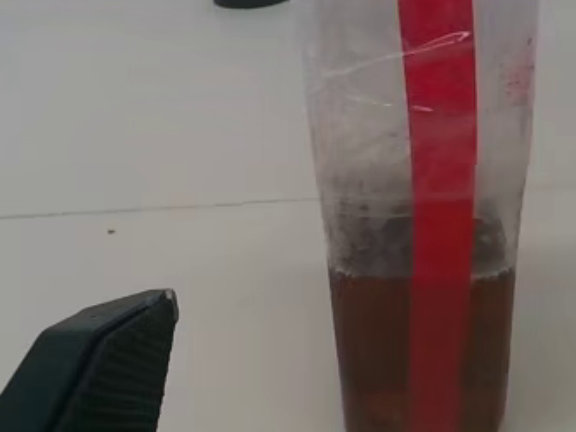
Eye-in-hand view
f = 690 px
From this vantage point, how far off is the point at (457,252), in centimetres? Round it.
14cm
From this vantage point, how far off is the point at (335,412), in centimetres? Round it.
18cm
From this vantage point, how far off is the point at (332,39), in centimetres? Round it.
13cm
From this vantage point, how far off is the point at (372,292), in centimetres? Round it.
15cm
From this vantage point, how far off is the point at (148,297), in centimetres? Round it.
9cm
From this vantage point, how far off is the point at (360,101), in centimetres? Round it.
13cm
